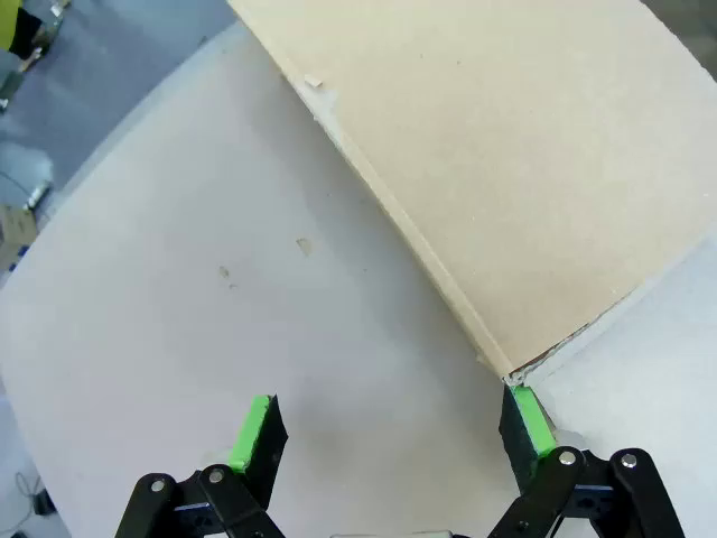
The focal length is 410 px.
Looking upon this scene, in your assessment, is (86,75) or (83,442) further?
(86,75)

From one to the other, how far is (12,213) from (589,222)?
2017mm

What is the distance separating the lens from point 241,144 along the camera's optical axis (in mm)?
280

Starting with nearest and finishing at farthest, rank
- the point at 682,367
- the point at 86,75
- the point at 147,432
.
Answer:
1. the point at 682,367
2. the point at 147,432
3. the point at 86,75

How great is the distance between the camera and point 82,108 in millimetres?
1386

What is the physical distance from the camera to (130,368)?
0.276 meters

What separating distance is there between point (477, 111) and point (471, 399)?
6.39 inches

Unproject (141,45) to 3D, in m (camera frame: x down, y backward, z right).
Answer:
(-0.917, -1.281, -0.867)

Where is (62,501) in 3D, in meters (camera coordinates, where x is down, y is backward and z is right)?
(0.224, -0.279, -0.293)

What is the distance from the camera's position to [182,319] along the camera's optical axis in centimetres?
27.1

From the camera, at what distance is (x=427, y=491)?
8.84 inches

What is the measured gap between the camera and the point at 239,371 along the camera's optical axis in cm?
25.7

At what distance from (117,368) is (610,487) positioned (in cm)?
32.4

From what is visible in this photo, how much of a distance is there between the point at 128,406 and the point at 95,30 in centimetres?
164.6

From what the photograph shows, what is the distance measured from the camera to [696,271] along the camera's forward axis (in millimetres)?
124

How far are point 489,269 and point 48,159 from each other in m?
2.117

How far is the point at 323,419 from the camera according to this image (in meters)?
0.243

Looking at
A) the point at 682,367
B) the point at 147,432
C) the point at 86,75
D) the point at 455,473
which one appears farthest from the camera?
the point at 86,75

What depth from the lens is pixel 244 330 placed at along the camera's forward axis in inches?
10.24

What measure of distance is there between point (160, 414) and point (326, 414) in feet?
0.425

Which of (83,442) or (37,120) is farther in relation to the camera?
(37,120)

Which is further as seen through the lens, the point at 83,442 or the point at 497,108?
the point at 83,442

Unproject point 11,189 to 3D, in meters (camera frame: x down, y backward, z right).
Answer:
(-0.416, -1.436, -1.696)
